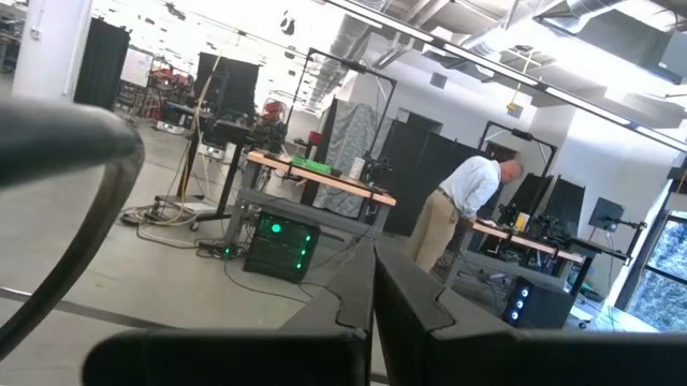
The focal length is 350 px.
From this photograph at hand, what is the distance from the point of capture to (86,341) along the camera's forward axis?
147.5cm

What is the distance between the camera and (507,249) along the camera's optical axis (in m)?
3.287

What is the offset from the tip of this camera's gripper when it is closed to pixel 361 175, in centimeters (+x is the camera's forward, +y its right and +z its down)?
(275.9, 11.7, -19.2)

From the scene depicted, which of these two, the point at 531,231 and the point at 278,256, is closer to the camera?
the point at 278,256

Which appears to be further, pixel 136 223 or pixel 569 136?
pixel 569 136

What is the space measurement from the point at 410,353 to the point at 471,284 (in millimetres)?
4009

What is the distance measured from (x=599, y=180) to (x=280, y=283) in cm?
369.8

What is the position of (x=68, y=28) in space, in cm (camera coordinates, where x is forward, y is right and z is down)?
(466.2, -376.2, -227.9)

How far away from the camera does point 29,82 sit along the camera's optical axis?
4.637 meters

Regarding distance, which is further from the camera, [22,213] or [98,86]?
[98,86]

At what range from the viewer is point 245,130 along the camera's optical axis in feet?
9.495

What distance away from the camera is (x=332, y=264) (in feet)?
11.179

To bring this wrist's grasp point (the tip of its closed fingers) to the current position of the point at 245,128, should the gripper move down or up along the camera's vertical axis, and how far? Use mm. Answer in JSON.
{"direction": "up", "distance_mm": 588}

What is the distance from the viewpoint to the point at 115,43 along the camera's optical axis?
16.354ft

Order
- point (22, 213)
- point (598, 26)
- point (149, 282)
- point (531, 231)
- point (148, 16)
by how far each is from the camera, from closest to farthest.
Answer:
point (149, 282) < point (22, 213) < point (598, 26) < point (531, 231) < point (148, 16)

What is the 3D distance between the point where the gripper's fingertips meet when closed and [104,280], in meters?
2.310

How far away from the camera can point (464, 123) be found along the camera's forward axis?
460.8 cm

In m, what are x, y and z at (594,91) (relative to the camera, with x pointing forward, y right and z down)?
(3.582, 2.587, -1.092)

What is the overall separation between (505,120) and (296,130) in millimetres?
2742

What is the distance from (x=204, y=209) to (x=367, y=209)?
1.602 m

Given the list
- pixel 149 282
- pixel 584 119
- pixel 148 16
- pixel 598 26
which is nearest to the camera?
pixel 149 282

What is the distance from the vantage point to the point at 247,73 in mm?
2902

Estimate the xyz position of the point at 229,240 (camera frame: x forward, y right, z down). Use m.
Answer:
(2.825, -0.948, 0.361)

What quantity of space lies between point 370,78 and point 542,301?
2.878 m

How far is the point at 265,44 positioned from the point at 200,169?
1.887 metres

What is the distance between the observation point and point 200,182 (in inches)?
167.51

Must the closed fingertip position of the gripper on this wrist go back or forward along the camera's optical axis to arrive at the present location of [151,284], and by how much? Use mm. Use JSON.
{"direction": "forward", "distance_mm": 1938}
